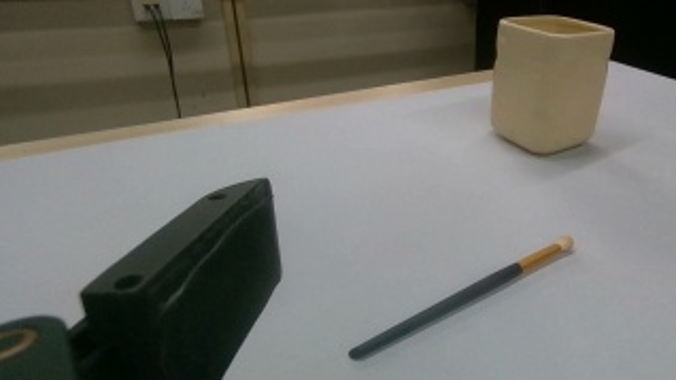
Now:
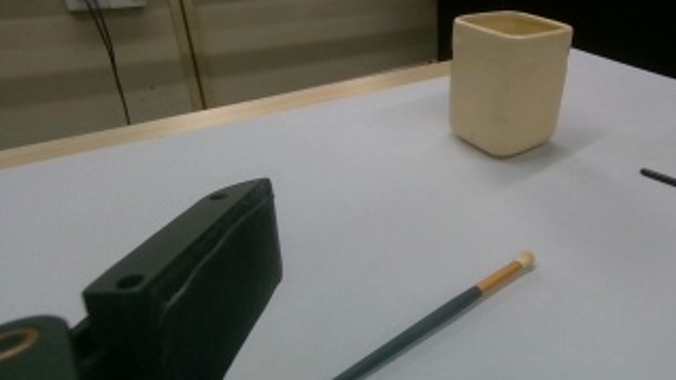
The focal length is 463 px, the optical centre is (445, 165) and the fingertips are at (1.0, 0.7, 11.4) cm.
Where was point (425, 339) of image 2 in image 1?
[468, 306]
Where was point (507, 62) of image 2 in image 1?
[550, 60]
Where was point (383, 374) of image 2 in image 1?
[428, 333]
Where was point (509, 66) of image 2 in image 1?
[552, 64]
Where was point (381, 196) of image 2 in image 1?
[423, 184]
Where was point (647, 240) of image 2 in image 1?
out of view
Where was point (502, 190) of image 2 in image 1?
[541, 184]
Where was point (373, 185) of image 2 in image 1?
[415, 174]
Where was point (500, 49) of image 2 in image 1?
[544, 48]
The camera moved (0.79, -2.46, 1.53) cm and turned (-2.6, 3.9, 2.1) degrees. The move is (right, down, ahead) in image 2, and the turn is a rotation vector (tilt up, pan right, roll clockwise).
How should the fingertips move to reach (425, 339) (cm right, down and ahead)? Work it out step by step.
Same point in image 1: (468, 306)
Lens distortion: small
With the camera's turn undone = (468, 306) rotated by (2.6, -3.9, -2.1) degrees = (441, 283)
Disparity in y = 283 − 339 = -56 px
Pixels from centre = 283 − 165 = 118 px
Depth = (focal length × move down − pixels from centre × move ahead) ÷ disparity = (463 × (-2.46) − 118 × 1.53) ÷ (-56) = (-1138.98 − 180.54) ÷ (-56) = -1319.52 ÷ (-56) = 23.6 cm
Right of the camera = (x − centre x) × depth ÷ focal length = (425 − 445) × 23.6 ÷ 463 = -1.0 cm
Down from the camera = (y − centre y) × depth ÷ focal length = (339 − 165) × 23.6 ÷ 463 = 8.9 cm
Offset = (right, down, depth) − fingertips = (-1.0, 8.9, 23.6) − (1.0, 0.7, 11.4) = (-2.0, 8.2, 12.2) cm
Would the fingertips close on that exact spot? no
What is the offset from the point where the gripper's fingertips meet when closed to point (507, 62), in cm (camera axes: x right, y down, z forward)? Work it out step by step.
Same point in image 1: (550, 60)
Lens distortion: small
With the camera's turn undone = (550, 60) rotated by (2.6, -3.9, -2.1) degrees = (514, 36)
Disparity in y = 36 − 62 = -26 px
Pixels from centre = 36 − 165 = -129 px
Depth = (focal length × move down − pixels from centre × move ahead) ÷ disparity = (463 × (-2.46) − (-129) × 1.53) ÷ (-26) = (-1138.98 − (-197.37)) ÷ (-26) = -941.61 ÷ (-26) = 36.2 cm
Right of the camera = (x − centre x) × depth ÷ focal length = (507 − 445) × 36.2 ÷ 463 = 4.8 cm
Down from the camera = (y − centre y) × depth ÷ focal length = (62 − 165) × 36.2 ÷ 463 = -8.1 cm
Offset = (right, down, depth) − fingertips = (4.8, -8.1, 36.2) − (1.0, 0.7, 11.4) = (3.8, -8.8, 24.8) cm
Would the fingertips close on that exact spot? no
